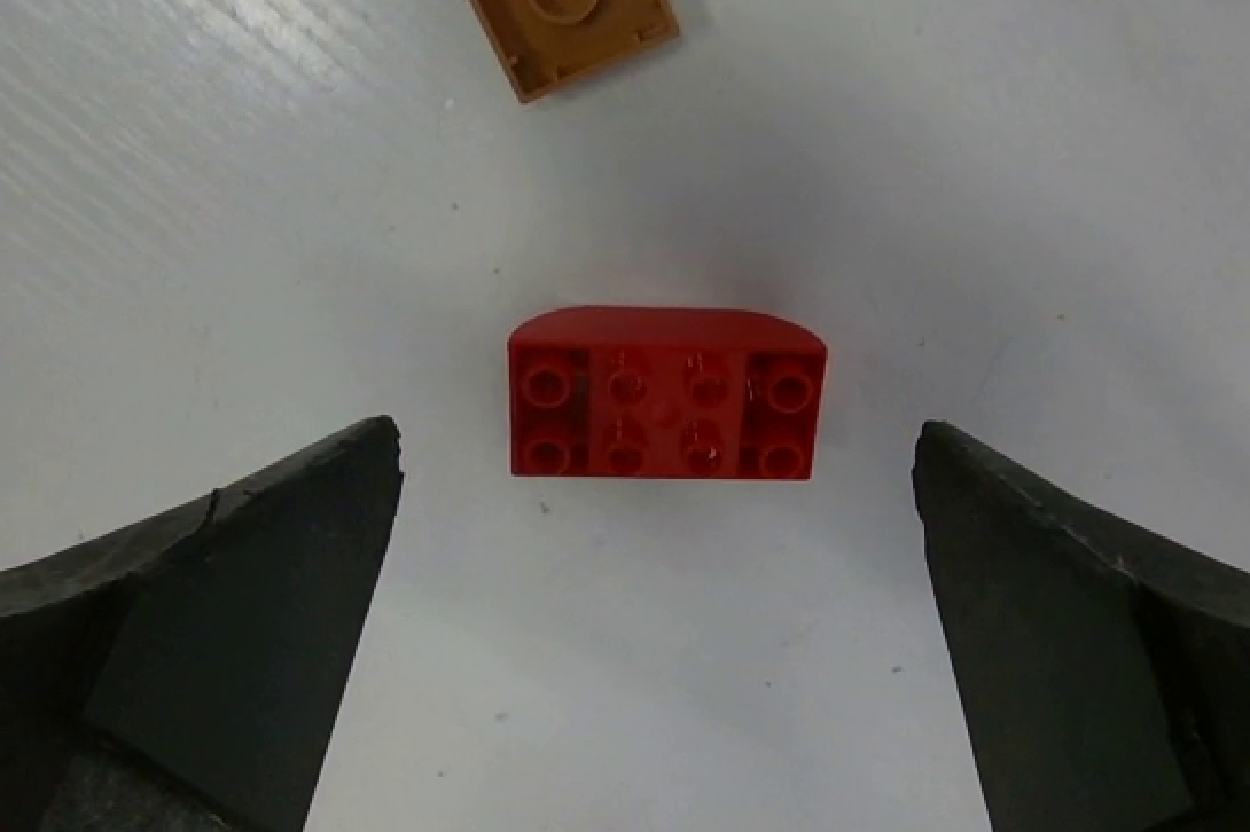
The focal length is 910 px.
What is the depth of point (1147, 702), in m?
0.073
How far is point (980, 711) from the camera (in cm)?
11.6
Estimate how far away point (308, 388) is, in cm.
19.7
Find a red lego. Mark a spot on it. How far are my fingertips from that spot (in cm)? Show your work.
Where the fingertips would meet: pixel (653, 439), depth ≈ 14.9 cm
Red lego: pixel (625, 390), depth ≈ 18.2 cm
Ahead = object depth - fingertip depth = 18.2 - 14.9 = 3.3 cm
Right of the fingertips ≈ -0.7 cm
Down from the fingertips ≈ -0.6 cm
Total distance = √(ahead² + right² + down²) = √(3.3² + (-0.7)² + (-0.6)²) = 3.4 cm
